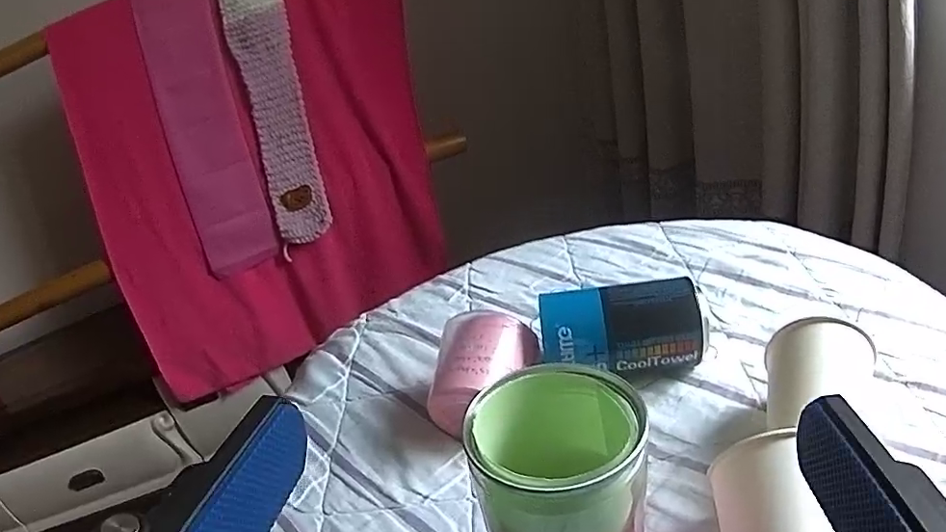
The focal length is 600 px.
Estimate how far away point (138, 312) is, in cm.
90.4
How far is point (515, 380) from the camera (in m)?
0.223
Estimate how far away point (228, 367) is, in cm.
101.7
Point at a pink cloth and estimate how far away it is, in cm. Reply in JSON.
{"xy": [210, 332], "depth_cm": 98.6}
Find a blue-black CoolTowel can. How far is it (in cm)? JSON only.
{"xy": [638, 327], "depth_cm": 36.6}
